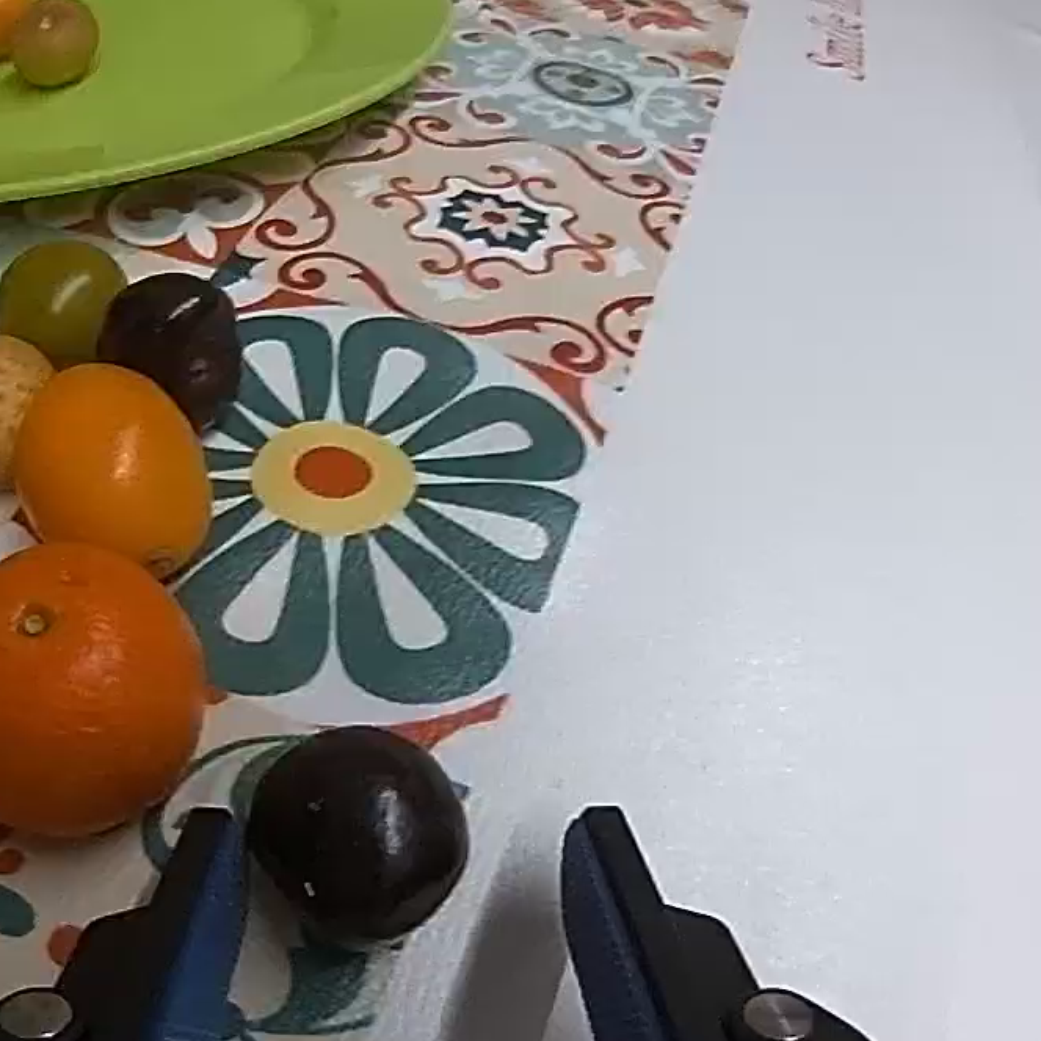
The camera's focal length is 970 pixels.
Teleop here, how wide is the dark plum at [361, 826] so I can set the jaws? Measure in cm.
2.5 centimeters.
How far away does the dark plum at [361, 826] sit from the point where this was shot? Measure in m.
0.112 meters.
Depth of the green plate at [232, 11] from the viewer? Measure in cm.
27.7 centimeters.
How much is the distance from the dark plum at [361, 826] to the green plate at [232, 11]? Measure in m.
0.275 meters.
